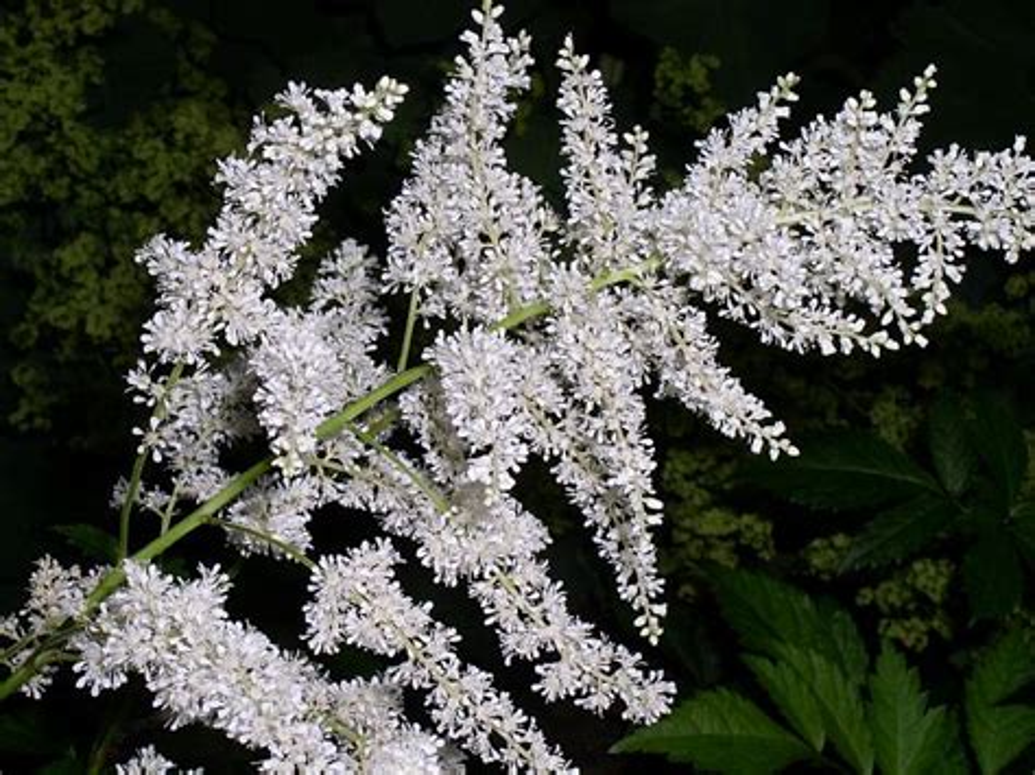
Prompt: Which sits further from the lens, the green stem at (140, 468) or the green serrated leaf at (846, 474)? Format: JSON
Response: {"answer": "green serrated leaf"}

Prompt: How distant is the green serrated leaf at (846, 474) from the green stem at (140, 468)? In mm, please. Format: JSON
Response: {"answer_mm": 274}

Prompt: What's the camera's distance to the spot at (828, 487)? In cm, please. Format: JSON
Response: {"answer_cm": 67.8}

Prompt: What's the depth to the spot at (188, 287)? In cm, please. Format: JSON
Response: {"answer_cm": 45.6}

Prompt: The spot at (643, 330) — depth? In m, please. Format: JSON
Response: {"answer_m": 0.472}

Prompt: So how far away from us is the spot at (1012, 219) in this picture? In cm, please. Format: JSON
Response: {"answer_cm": 46.4}

